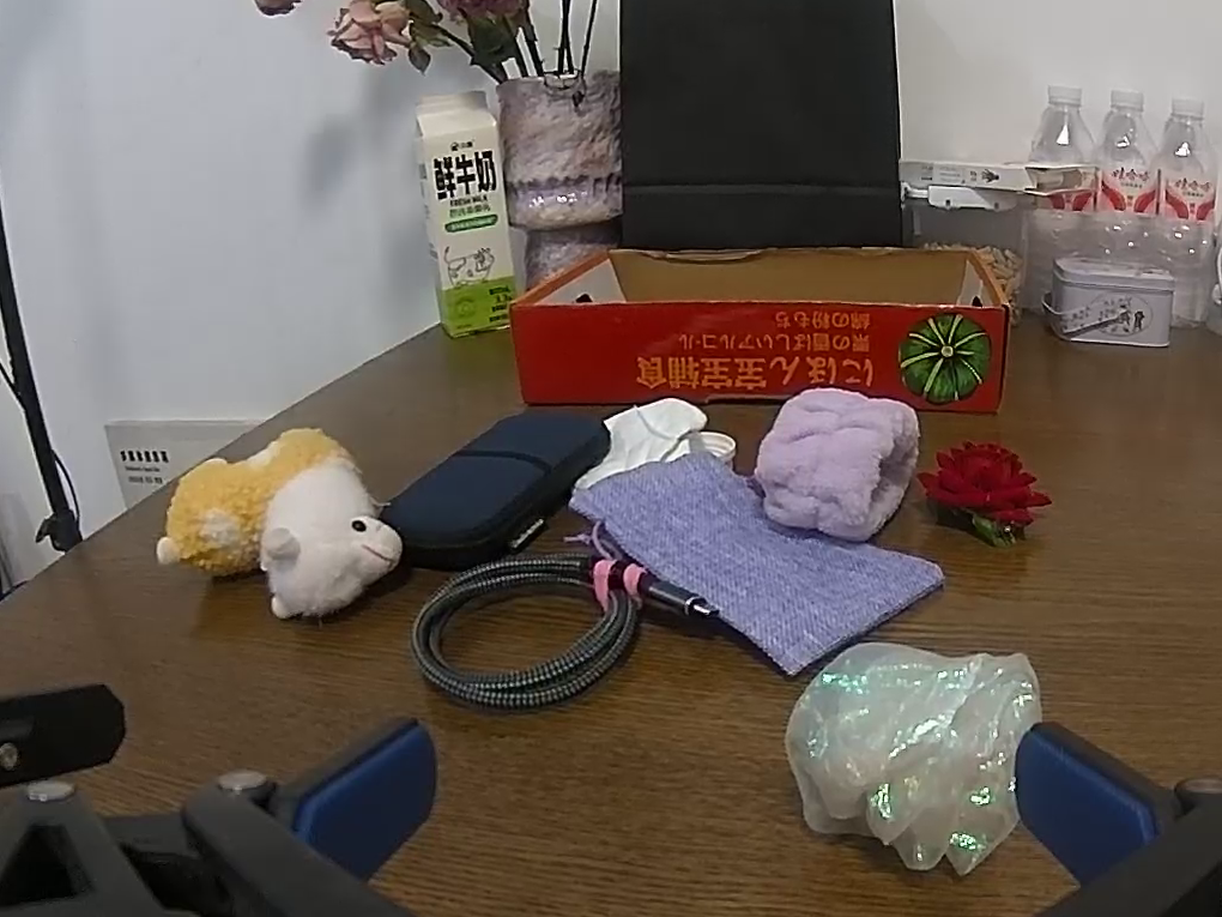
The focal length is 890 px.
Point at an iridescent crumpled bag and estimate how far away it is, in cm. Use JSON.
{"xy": [912, 746], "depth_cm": 21.2}
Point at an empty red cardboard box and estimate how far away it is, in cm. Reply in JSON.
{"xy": [762, 362], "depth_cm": 57.0}
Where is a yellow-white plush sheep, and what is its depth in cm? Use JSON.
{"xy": [282, 520], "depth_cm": 35.8}
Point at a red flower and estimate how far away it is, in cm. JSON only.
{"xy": [984, 488], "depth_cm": 40.2}
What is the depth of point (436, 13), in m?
0.740
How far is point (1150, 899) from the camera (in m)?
0.066
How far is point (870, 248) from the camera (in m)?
0.743
